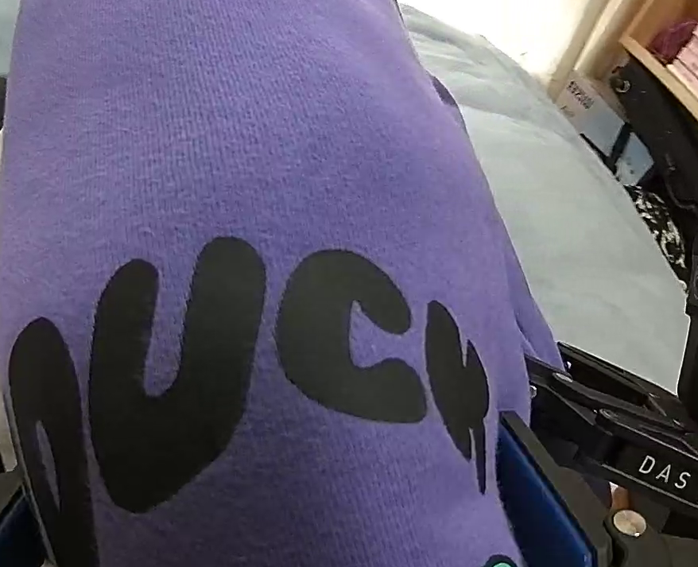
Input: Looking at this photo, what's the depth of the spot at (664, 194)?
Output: Approximately 106.3 cm.
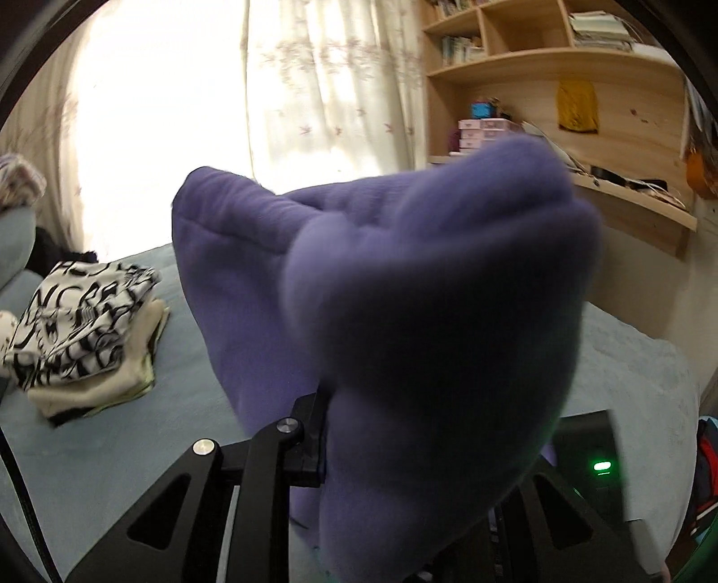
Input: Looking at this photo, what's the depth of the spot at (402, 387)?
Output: Approximately 6.1 cm.
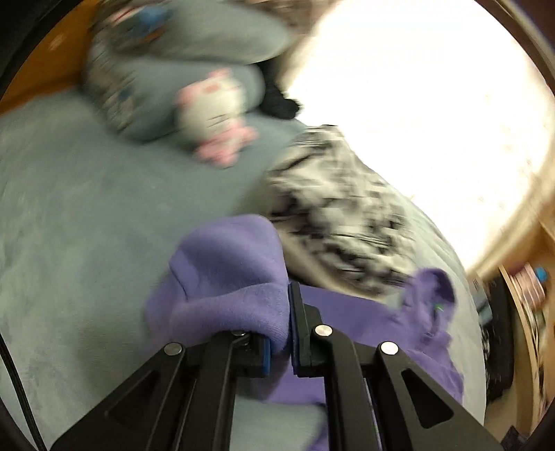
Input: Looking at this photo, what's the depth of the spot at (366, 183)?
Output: Approximately 38.8 cm.
